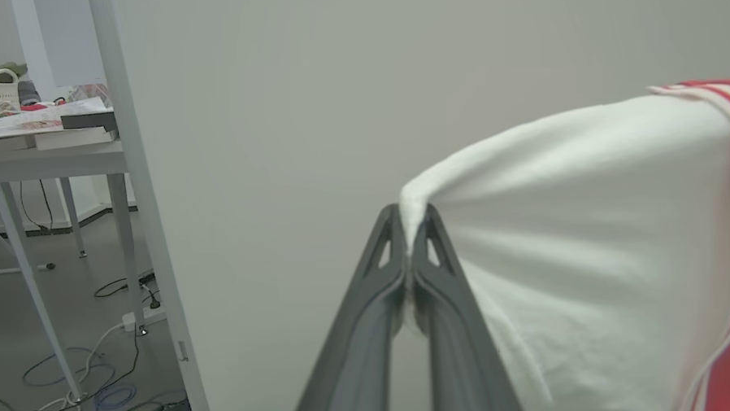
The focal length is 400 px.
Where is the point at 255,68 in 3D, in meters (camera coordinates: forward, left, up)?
(0.495, 0.135, 0.170)

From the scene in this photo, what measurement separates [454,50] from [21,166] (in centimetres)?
72.6

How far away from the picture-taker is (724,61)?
48.3 cm

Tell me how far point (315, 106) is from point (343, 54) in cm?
7.3

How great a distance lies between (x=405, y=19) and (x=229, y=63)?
0.222 m

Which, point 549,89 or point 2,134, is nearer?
point 549,89

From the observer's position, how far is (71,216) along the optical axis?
2.320 metres

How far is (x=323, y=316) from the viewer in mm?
607

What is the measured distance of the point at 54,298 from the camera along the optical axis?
71.31 inches

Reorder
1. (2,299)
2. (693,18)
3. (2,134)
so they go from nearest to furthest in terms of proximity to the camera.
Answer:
(693,18), (2,134), (2,299)

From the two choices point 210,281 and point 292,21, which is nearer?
point 292,21

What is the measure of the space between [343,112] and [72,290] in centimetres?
196.6

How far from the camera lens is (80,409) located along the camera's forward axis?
1150mm

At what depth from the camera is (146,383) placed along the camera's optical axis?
123.9 cm

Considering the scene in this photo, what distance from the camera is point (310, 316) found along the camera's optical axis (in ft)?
2.000

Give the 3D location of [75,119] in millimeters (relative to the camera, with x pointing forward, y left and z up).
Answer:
(613, 436, 130)

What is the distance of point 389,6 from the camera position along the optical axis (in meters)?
0.473

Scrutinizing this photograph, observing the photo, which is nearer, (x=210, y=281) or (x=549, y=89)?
(x=549, y=89)

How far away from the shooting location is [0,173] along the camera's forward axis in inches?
27.19

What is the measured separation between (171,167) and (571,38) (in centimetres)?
54.9

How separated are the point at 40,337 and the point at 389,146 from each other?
1.689 metres

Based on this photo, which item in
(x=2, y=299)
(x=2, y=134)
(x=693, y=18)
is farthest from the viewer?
(x=2, y=299)

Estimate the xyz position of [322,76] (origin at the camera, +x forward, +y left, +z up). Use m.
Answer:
(0.497, 0.053, 0.163)
